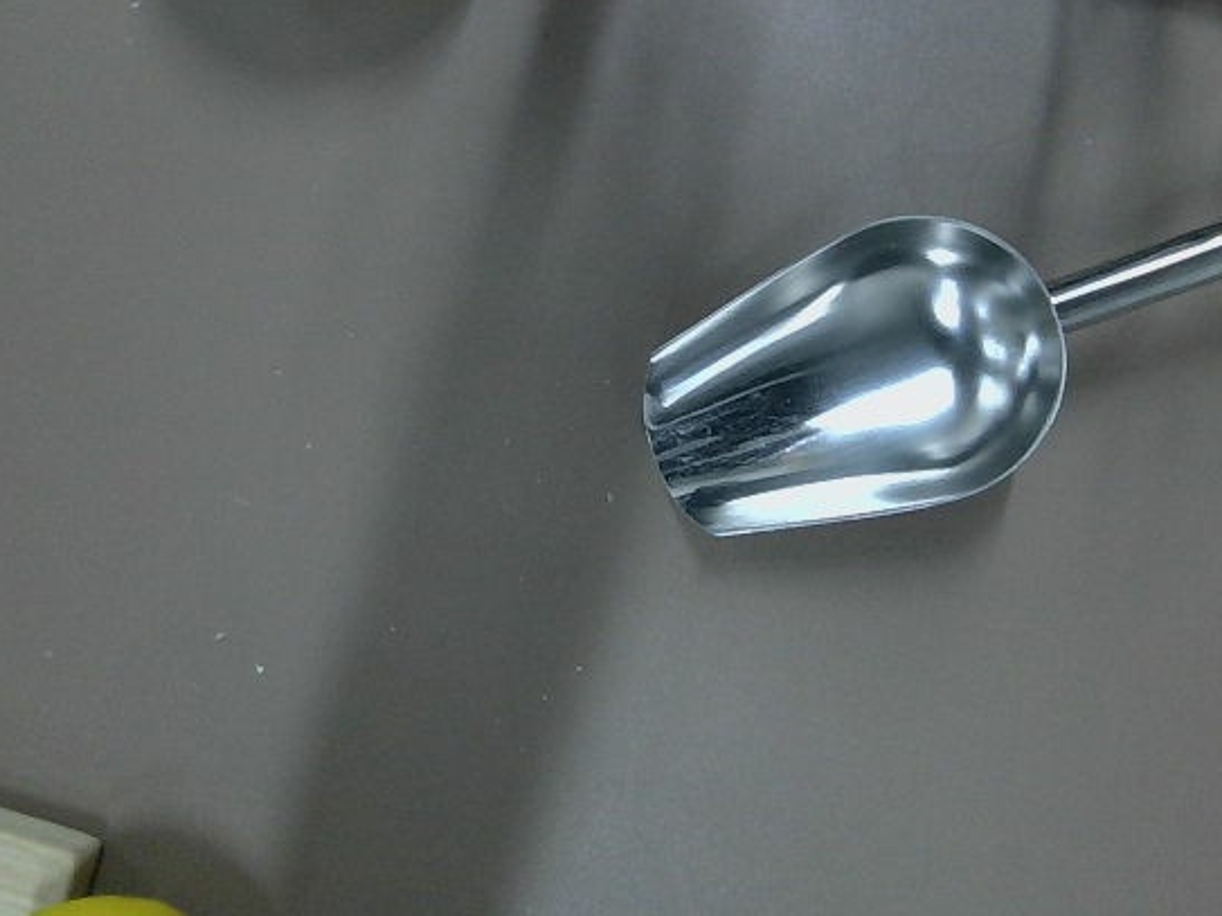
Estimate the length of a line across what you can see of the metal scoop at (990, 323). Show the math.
Physical size ≈ 8.0 cm
Opposite edges: (938, 218), (1046, 433)
Apparent size = sqrt((1046 - 938)^2 + (433 - 218)^2) = 241 px
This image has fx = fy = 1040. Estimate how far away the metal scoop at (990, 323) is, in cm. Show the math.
Depth = focal length * physical size / apparent size = 1040 * 8.0 / 241 = 34.5 cm
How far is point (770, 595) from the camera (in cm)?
38.3
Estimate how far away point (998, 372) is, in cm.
35.7
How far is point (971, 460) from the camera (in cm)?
35.3
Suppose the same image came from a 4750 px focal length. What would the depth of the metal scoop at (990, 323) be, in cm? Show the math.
Depth = focal length * physical size / apparent size = 4750 * 8.0 / 241 = 157.7 cm
